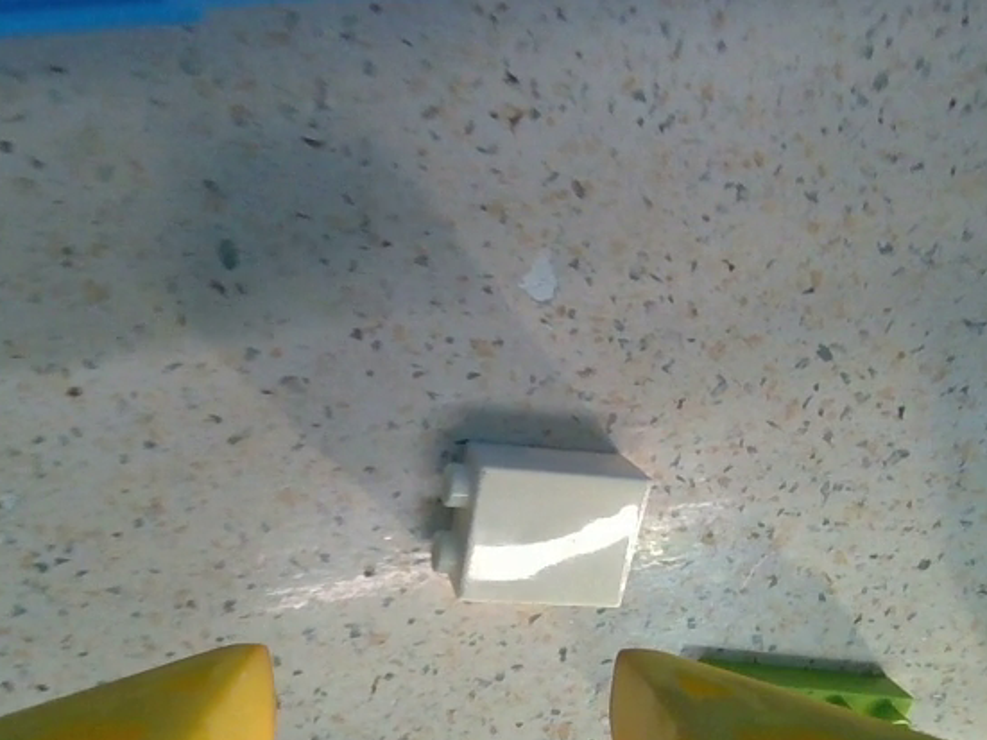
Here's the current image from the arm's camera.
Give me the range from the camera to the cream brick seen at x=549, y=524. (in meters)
Roughly 0.15 m

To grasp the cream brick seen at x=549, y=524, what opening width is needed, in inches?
Roughly 2 in

